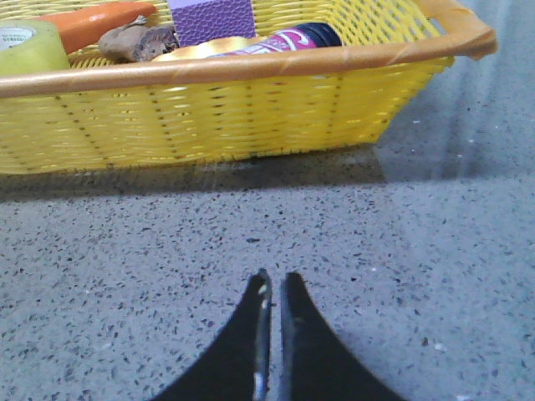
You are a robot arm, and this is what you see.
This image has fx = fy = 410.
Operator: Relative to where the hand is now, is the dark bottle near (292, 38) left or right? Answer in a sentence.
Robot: To line up with the dark bottle near (292, 38), the gripper must shift right.
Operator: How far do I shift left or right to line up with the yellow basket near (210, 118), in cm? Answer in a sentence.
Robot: Compared with the fingertips, the yellow basket near (210, 118) sits off to the side by 2.8 centimetres left.
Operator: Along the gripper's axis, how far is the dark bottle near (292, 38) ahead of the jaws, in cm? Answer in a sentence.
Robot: Along the tool axis, the dark bottle near (292, 38) sits beyond the tool tip by 15.0 centimetres.
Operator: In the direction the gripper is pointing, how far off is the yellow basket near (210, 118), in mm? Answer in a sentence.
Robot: In the gripper's forward direction, the gap from the tips to the yellow basket near (210, 118) measures 95 millimetres.
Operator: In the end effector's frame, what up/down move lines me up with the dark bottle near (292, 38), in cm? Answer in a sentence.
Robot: For the arm to point straight at the dark bottle near (292, 38), its up/down shift in gripper coordinates is 7.1 centimetres up.
